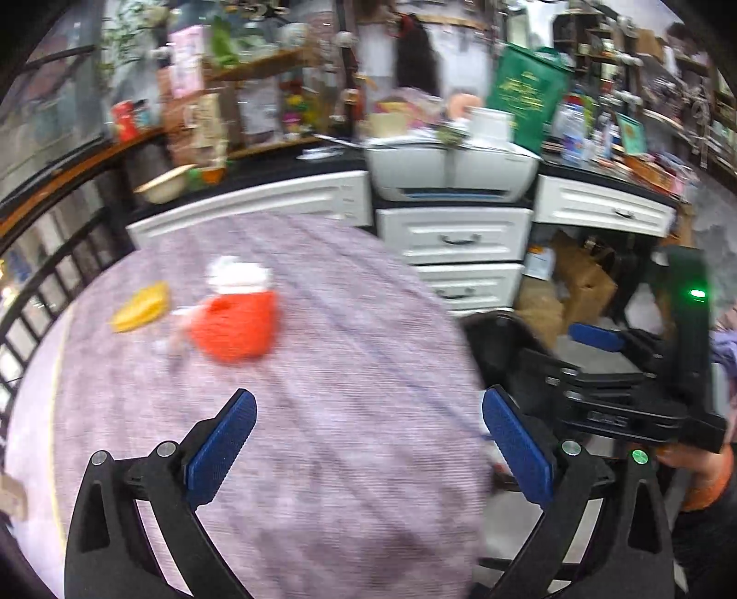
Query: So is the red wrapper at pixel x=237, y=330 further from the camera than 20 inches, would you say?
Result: nope
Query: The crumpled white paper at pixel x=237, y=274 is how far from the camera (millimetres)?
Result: 300 millimetres
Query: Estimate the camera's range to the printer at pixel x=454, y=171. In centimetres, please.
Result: 55.8 centimetres
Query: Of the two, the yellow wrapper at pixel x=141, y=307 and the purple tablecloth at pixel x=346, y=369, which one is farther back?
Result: the yellow wrapper
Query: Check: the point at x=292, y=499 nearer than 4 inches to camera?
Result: nope
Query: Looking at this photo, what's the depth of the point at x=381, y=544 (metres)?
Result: 0.123 metres
